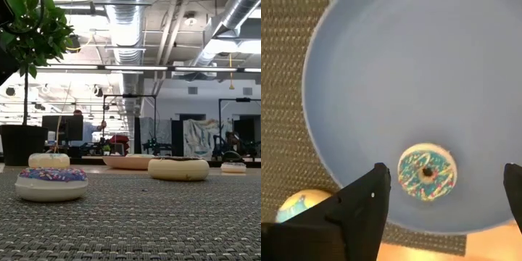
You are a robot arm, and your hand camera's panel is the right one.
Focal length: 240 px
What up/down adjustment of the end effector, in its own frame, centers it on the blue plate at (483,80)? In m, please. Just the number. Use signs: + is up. 0.032
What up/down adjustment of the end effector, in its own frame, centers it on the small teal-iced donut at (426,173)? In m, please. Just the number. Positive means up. -0.044
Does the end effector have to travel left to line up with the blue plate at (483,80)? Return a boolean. false
